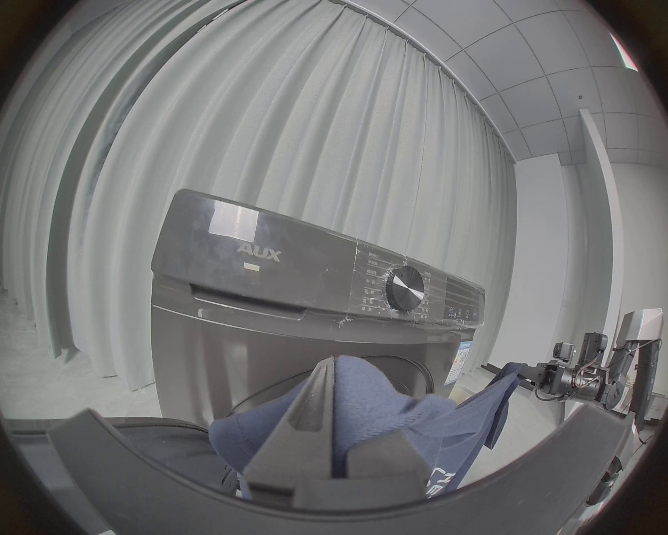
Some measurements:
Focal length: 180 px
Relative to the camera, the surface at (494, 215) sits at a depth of 140 centimeters.
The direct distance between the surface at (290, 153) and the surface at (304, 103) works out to 30 centimeters.
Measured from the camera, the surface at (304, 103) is 68 centimeters away.
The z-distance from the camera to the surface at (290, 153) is 68 centimeters.
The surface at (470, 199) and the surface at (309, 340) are 165 centimeters apart.
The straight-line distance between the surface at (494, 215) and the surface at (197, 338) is 225 centimeters.
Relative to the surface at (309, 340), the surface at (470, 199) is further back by 100 centimeters.
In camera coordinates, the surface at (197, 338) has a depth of 16 centimeters.
